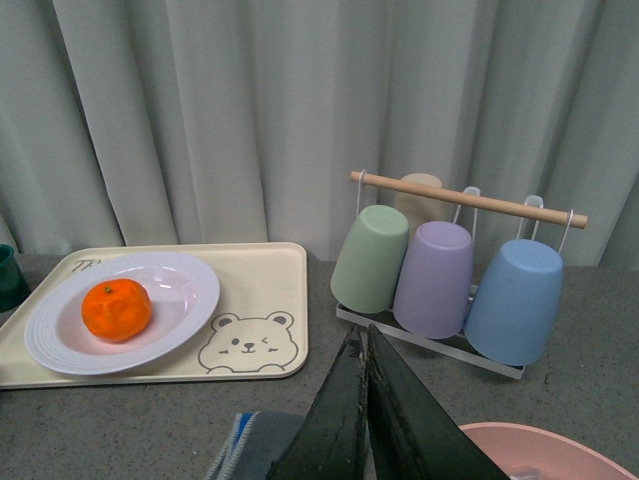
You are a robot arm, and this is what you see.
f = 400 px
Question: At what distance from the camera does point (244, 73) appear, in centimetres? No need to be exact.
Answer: around 50 cm

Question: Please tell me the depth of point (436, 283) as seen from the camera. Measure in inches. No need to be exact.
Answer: around 15 in

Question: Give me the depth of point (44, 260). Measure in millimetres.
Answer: around 653 mm

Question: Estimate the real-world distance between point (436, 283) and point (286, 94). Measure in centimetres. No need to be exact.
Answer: around 31 cm

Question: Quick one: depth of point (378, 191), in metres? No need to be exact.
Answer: around 0.53 m

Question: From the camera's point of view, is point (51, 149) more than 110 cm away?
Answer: no

